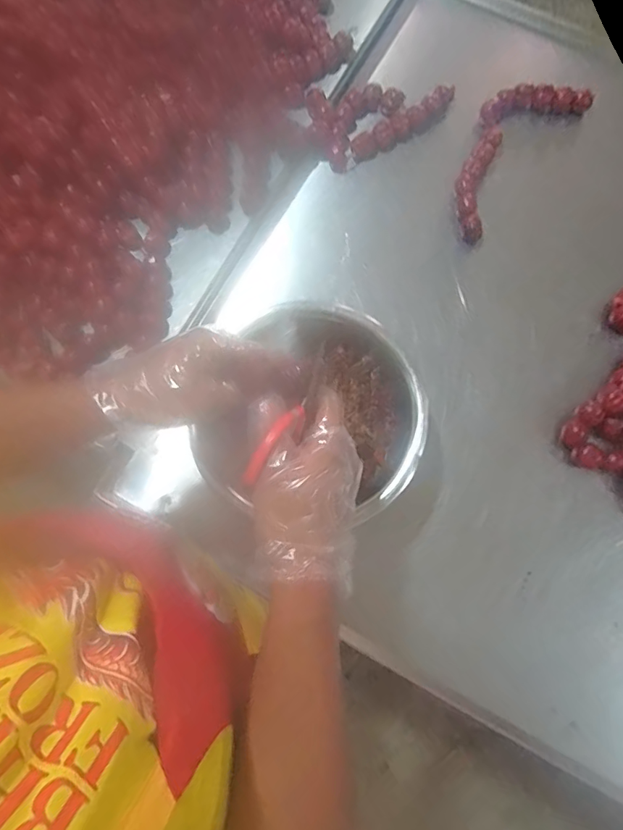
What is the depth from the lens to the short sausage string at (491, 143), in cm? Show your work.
Opposite edges: (588, 89), (463, 241)
Real span across the view ≈ 32.1 cm
Apparent span = √((588 - 463)² + (241 - 89)²) = 197 px
Focal length ≈ 470 px
Distance from the camera = focal length · real span / apparent span = 470 · 32.1 / 197 = 76.6 cm
